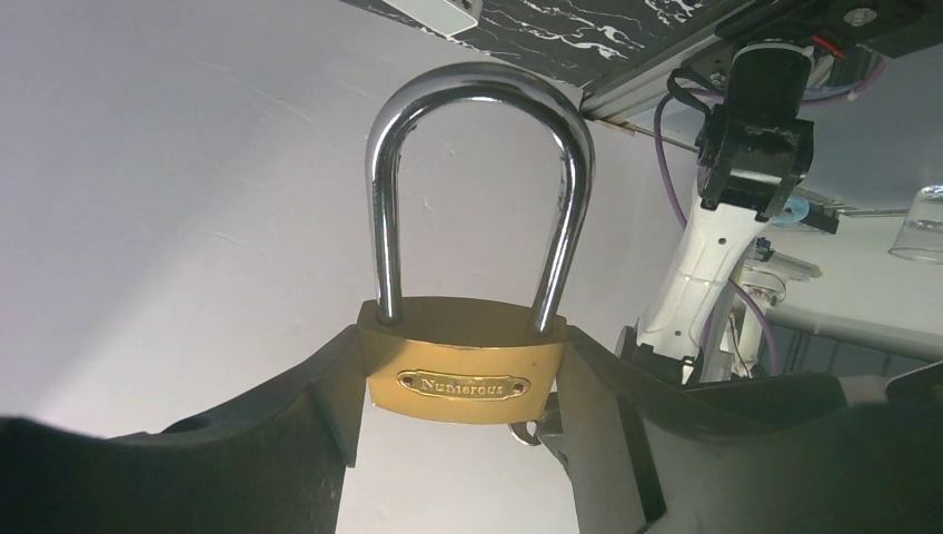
<question>How far is the padlock at pixel column 463, row 355 from the shackle at pixel column 479, row 82? (Unit: inches)</question>
<answer>2.5</answer>
<question>Distance of the padlock at pixel column 463, row 355 from the lens? (Unit: inches)</question>
<answer>4.8</answer>
<question>Teleop here, how wide is the padlock at pixel column 463, row 355 so I can set the jaws? (Unit: inches)</question>
<answer>1.9</answer>
<question>What's the camera depth reading for the shackle at pixel column 479, row 82? (Unit: inches)</question>
<answer>3.7</answer>
